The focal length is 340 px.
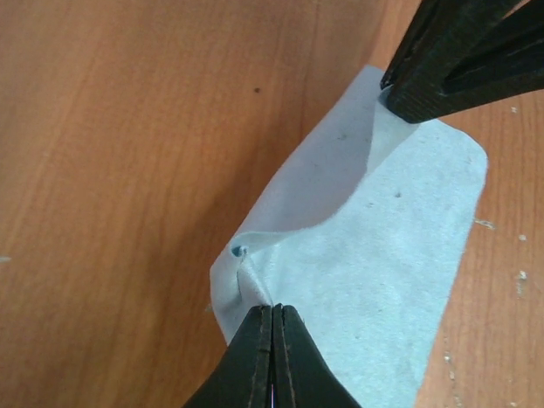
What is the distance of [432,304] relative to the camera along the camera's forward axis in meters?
0.134

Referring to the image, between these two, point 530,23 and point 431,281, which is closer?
point 530,23

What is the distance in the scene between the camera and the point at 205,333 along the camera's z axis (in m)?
0.115

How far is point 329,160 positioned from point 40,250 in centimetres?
10.3

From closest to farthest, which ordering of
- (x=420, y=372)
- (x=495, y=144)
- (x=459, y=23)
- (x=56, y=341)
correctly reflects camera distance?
(x=459, y=23)
(x=56, y=341)
(x=420, y=372)
(x=495, y=144)

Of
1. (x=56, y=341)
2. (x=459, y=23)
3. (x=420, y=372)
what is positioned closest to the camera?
(x=459, y=23)

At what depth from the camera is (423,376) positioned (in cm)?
12.7

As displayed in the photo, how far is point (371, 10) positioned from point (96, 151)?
14.1cm

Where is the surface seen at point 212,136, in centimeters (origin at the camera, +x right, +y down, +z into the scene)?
(-2.3, -2.6, 13.2)

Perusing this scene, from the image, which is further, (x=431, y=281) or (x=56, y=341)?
(x=431, y=281)

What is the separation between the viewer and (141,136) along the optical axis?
0.127m

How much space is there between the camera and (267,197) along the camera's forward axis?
0.120m

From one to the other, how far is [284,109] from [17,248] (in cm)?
10.8

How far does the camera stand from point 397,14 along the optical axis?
167mm

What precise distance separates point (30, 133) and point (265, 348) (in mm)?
111

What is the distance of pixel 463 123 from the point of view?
0.521 feet

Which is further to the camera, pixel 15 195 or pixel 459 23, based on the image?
pixel 15 195

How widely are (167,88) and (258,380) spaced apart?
11.2 cm

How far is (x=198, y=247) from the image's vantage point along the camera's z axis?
0.122m

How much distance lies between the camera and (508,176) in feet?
0.516

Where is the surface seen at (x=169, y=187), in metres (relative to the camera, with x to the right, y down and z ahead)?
(-0.037, -0.006, 0.124)

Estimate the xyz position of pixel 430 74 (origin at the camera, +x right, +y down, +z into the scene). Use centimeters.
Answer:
(4.5, -3.7, 9.8)

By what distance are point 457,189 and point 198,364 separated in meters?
0.126
